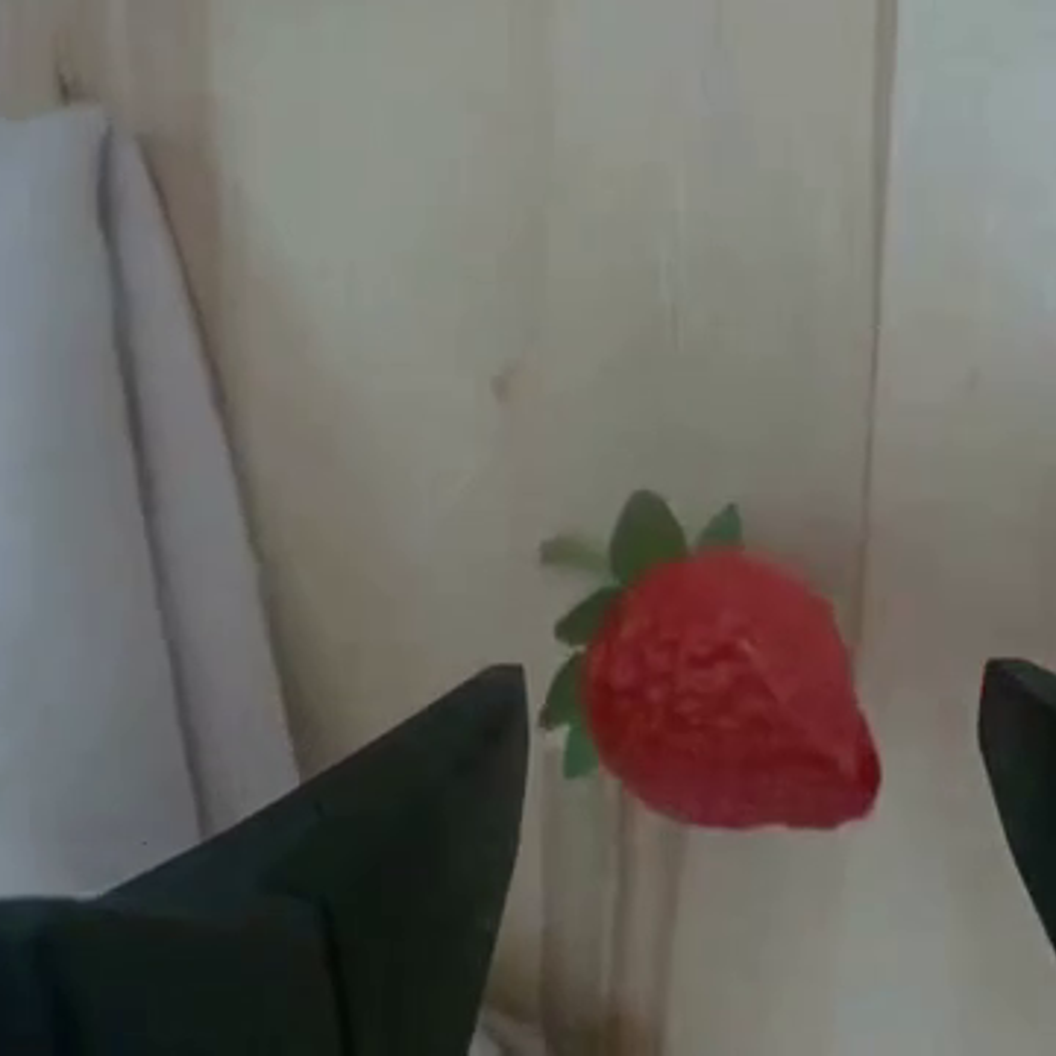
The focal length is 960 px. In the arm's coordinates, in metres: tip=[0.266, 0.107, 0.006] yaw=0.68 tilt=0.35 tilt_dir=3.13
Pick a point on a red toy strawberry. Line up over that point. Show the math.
Red toy strawberry: pixel (717, 684)
Where the gripper would land: (759, 697)
Offset right in the image ≈ -0.003 m
Offset up in the image ≈ 0.005 m
Image right, in the arm's axes = (cos(yaw), sin(yaw)) = (cos(0.68), sin(0.68)) = (0.778, 0.629)
Image up, in the arm's axes = (-sin(yaw), cos(yaw)) = (-0.629, 0.778)
Move = offset right * image right + offset up * image up = -0.003 * (0.778, 0.629) + 0.005 * (-0.629, 0.778) = (-0.005, 0.002) m
New position = tip + move = (0.266, 0.107) + (-0.005, 0.002) = (0.261, 0.109) m
Distance to move = sqrt((-0.005)^2 + 0.002^2) = 0.005 m
Lined up already (within 0.02 m)? 0.005 < 0.02, so yes
